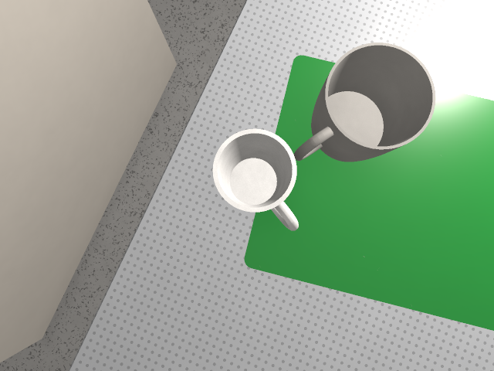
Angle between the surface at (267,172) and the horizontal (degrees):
0
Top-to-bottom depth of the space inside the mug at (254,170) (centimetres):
8.9
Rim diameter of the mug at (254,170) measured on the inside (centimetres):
6.5
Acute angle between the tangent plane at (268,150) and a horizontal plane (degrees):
86
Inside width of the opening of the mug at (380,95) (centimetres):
9.0
